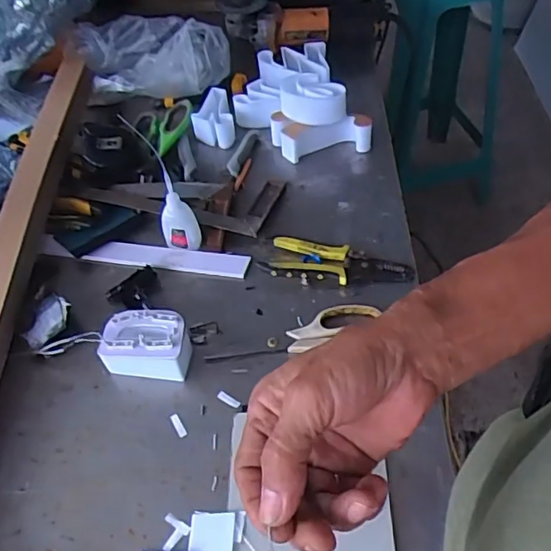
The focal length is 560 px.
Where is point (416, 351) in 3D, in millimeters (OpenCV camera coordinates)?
(76, 41, 300)

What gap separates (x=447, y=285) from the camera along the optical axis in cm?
32.4

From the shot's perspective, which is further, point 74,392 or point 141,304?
point 141,304

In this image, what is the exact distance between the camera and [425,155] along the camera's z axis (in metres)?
1.79

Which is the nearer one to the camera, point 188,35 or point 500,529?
point 500,529

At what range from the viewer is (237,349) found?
0.59 metres

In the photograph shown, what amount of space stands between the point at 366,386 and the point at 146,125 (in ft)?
2.30

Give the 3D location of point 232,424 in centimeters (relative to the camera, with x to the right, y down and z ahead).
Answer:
(-4.1, 14.3, 53.4)

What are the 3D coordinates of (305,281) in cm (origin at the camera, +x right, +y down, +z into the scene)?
(3.4, 0.7, 63.4)

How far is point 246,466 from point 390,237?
43.5 cm

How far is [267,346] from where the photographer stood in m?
0.59

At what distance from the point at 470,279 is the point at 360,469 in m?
0.13

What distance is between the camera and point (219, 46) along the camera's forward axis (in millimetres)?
865

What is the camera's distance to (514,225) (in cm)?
181.9

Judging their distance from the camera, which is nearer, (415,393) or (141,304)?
(415,393)

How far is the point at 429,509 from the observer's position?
0.48m

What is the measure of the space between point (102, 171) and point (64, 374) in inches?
11.65

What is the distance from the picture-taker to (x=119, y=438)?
0.54 m

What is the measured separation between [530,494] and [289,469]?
0.408 ft

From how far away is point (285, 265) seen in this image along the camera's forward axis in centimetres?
63.6

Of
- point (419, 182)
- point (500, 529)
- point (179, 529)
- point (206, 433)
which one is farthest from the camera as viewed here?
point (419, 182)

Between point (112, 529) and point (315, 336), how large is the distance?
0.26m

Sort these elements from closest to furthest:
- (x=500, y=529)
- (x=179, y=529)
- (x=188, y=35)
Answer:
(x=500, y=529) → (x=179, y=529) → (x=188, y=35)
